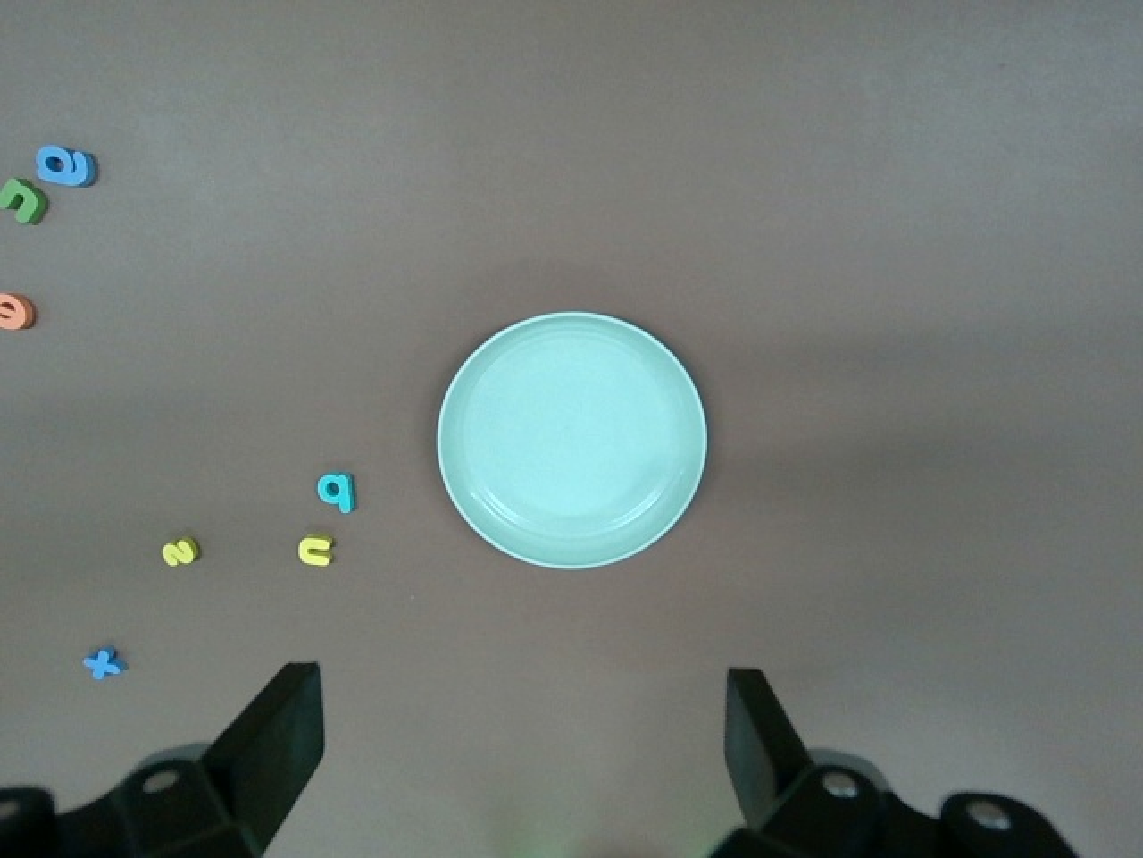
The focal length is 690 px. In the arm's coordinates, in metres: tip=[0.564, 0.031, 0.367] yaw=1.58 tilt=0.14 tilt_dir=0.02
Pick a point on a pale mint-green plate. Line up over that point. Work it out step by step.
Pale mint-green plate: pixel (574, 424)
Spot straight below the gripper: (554, 386)
Offset right in the picture ≈ 0.014 m
Offset up in the picture ≈ -0.030 m
Picture right, in the arm's axes = (cos(yaw), sin(yaw)) = (cos(1.58), sin(1.58)) = (-0.009, 1.000)
Picture up, in the arm's axes = (-sin(yaw), cos(yaw)) = (-1.000, -0.009)
Move = offset right × picture right + offset up × picture up = 0.014 × (-0.009, 1.000) + (-0.030) × (-1.000, -0.009) = (0.030, 0.014) m
New position = tip + move = (0.564, 0.031) + (0.030, 0.014) = (0.594, 0.045) m
Length of the move = √(0.030² + 0.014²) = 0.033 m
Already lined up (within 0.02 m)? 0.033 ≥ 0.02, so no
